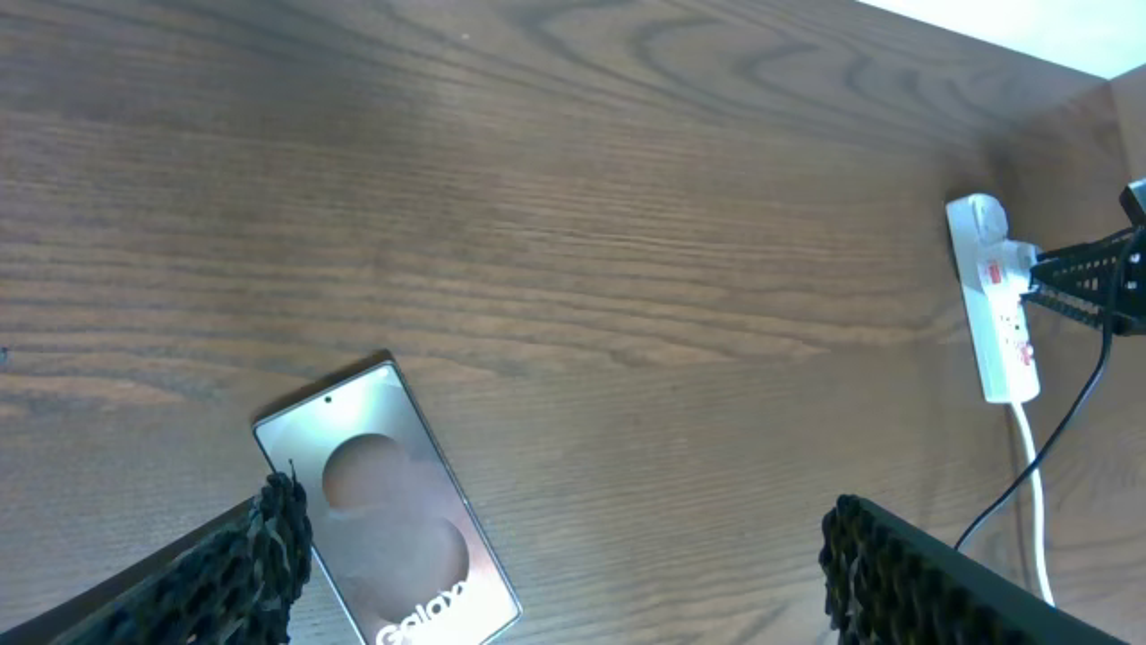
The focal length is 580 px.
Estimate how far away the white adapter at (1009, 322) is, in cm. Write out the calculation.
Real size: about 20.4 cm
Opposite edges: (984, 194), (1025, 399)
Size in the image = sqrt((1025 - 984)^2 + (399 - 194)^2) = 209 px
Depth = focal length * real size / size in the image = 580 * 20.4 / 209 = 56.6 cm
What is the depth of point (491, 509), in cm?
34.0
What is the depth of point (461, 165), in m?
0.368
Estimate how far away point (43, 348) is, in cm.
26.4
